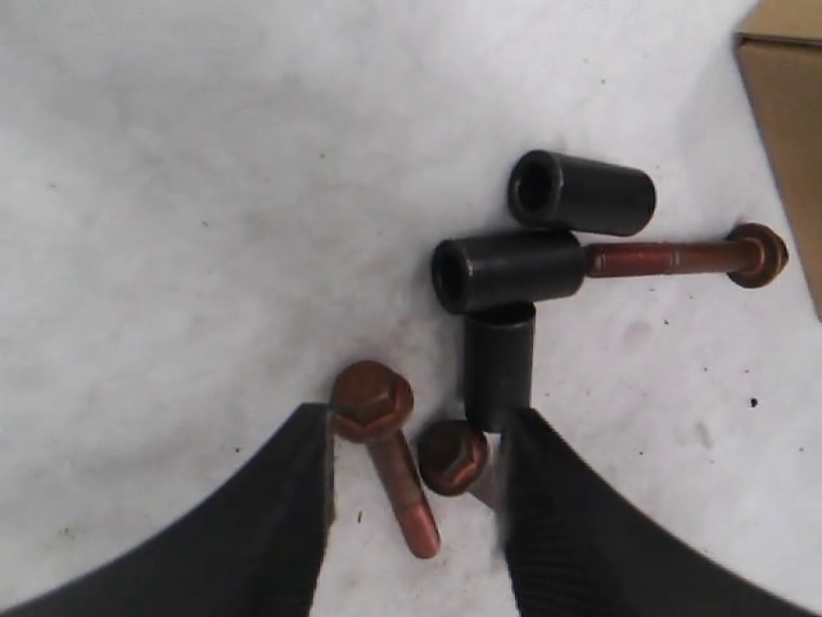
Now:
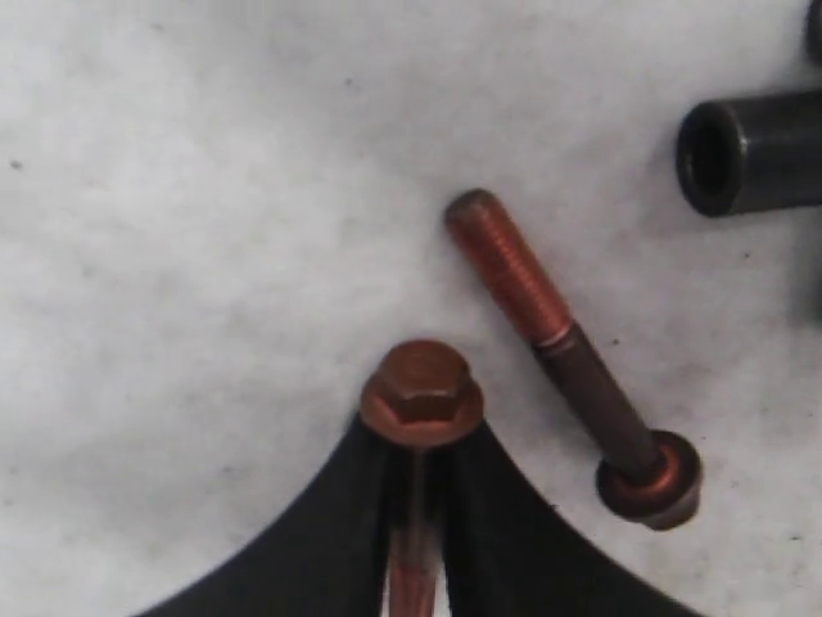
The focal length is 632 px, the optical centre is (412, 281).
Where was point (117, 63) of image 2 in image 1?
out of view
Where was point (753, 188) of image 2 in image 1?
[477, 297]
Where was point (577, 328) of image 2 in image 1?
moved
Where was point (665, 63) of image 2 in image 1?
[424, 212]
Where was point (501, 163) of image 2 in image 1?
[316, 276]
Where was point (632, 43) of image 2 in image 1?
[403, 199]
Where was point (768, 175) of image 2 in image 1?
[485, 290]
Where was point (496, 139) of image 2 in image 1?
[312, 260]
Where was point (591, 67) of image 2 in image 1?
[377, 213]
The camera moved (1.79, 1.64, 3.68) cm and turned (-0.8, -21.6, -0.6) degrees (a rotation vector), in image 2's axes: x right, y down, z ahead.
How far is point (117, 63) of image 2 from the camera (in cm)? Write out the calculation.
Match in image 1: out of view, so can't triangulate
Depth ≈ 9.1 cm
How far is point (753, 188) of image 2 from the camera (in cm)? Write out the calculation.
Match in image 1: (477, 297)
Lens distortion: small
Corrected for the turn = (477, 297) rotated by (0.8, 21.6, 0.6) degrees = (740, 292)
Parallax in y = 292 - 188 = 104 px
Pixels from centre = 292 - 281 = 11 px
Depth = (focal length · move down - pixels from centre · move ahead) / parallax = (632 · 1.64 - 11 · 3.68) / 104 = (1036.48 - 40.48) / 104 = 996 / 104 = 9.6 cm
